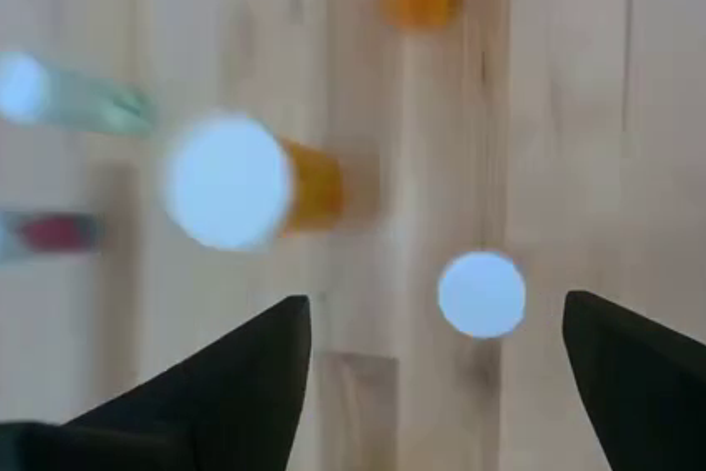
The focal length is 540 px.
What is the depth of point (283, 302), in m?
0.103
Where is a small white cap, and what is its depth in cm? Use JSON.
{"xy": [482, 293], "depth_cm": 16.2}
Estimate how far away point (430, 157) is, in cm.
22.8
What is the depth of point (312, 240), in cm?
24.3
